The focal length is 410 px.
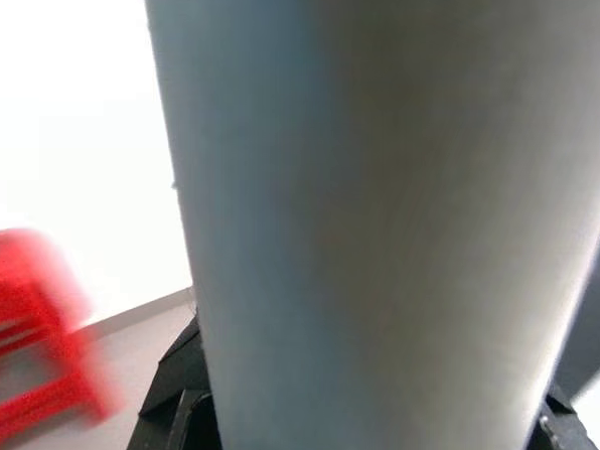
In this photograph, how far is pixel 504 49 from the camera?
43 millimetres

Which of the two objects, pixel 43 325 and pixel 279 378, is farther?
pixel 43 325

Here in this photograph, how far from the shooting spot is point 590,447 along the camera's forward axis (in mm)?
60

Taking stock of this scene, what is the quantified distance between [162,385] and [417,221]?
0.165 feet

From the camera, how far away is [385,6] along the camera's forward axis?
0.136 feet

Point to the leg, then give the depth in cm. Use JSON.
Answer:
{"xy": [397, 230], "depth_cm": 4.7}

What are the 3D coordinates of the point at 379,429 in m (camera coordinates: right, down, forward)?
(0.011, 0.029, 0.057)

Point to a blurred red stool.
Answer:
(30,330)

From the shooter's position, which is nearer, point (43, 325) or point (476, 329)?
point (476, 329)

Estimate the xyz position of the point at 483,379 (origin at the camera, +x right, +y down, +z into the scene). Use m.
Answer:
(0.024, 0.020, 0.053)

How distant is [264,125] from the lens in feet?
0.15

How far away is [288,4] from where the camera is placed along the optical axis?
42 millimetres

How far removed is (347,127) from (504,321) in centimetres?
3.1

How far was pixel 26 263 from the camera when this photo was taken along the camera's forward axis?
0.84 metres

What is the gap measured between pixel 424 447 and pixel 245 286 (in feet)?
0.12

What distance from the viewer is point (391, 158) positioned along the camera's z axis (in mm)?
45

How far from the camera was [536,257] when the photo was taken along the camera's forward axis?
0.05 m
